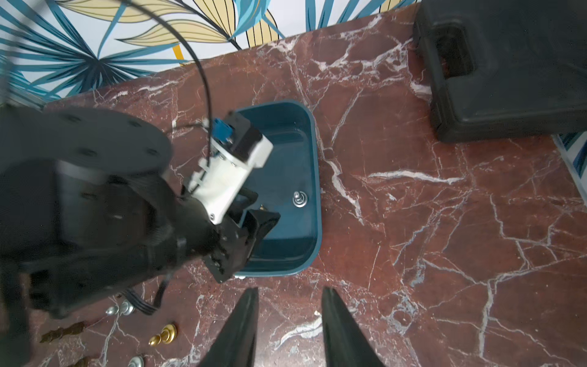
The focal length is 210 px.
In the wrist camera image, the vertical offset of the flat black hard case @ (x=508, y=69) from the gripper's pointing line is 3 inches up.
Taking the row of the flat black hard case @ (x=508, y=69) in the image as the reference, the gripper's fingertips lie below it.
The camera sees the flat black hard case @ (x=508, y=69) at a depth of 11 inches.
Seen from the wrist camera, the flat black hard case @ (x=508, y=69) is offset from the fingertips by 11 inches right.
